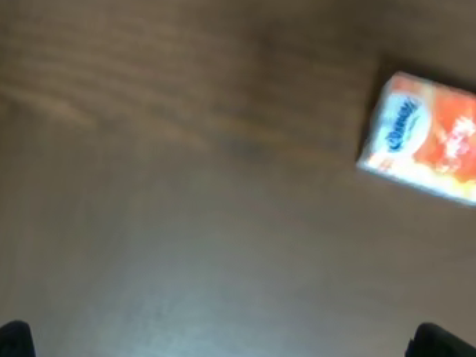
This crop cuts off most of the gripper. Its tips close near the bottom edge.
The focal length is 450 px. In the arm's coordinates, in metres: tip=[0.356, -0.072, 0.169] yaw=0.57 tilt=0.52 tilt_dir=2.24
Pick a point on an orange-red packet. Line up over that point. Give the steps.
Orange-red packet: at (446, 133)
Spot straight below the gripper: (233, 263)
Offset right in the image ≈ 0.113 m
Offset up in the image ≈ 0.075 m
Image right, in the arm's axes = (cos(yaw), sin(yaw)) = (cos(0.57), sin(0.57)) = (0.842, 0.540)
Image up, in the arm's axes = (-sin(yaw), cos(yaw)) = (-0.540, 0.842)
Move = offset right * image right + offset up * image up = 0.113 * (0.842, 0.540) + 0.075 * (-0.540, 0.842) = (0.055, 0.124) m
Target = tip + move = (0.356, -0.072) + (0.055, 0.124) = (0.411, 0.052) m
Distance to move = sqrt(0.055^2 + 0.124^2) = 0.136 m
Already lined up (within 0.02 m)? 0.136 >= 0.02, so no
